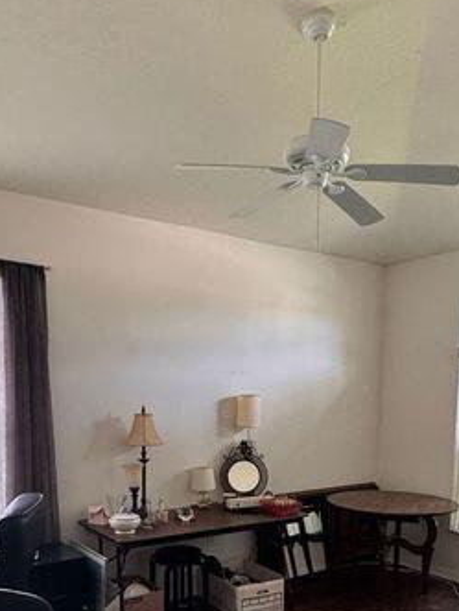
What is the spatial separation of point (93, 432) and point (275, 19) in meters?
2.72

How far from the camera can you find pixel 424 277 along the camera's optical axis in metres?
5.52

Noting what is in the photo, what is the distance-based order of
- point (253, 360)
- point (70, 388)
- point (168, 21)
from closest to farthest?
point (168, 21), point (70, 388), point (253, 360)

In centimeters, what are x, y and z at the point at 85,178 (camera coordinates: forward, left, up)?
(391, 83, 66)

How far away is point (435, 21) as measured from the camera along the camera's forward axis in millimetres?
2478

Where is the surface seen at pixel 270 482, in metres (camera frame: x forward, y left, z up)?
(4.95, -0.34, -1.51)

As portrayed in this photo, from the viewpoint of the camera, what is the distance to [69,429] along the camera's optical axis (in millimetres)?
4079

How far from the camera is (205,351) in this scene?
15.6ft

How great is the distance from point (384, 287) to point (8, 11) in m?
4.15

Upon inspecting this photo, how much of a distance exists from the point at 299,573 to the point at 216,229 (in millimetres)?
2835

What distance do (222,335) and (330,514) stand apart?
1827 millimetres

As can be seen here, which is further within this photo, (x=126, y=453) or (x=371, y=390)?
(x=371, y=390)

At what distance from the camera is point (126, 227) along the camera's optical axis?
179 inches

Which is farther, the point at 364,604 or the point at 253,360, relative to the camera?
the point at 253,360

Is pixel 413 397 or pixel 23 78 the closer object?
pixel 23 78

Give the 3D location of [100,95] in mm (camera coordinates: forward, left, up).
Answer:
(2996, 548, 834)

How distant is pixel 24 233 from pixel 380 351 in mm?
3305

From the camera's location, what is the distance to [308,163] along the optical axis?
8.63 ft

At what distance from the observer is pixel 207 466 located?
461 centimetres

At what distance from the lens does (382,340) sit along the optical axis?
5.82m

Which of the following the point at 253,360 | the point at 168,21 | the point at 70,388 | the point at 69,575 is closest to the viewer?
the point at 168,21

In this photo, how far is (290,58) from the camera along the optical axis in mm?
2724

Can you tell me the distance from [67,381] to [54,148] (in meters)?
1.43
